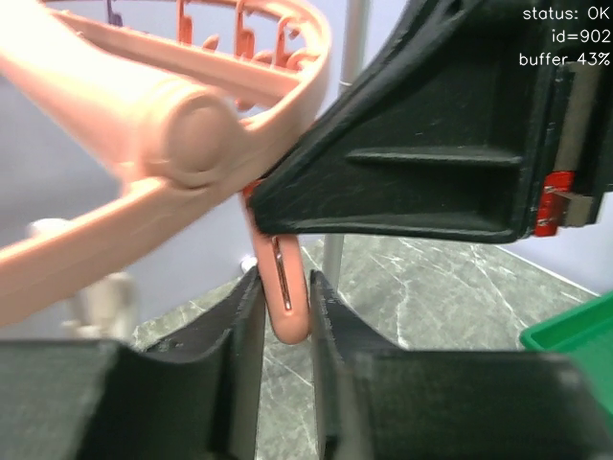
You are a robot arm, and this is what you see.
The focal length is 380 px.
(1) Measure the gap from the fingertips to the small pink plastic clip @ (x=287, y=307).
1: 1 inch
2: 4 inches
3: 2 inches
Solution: 1
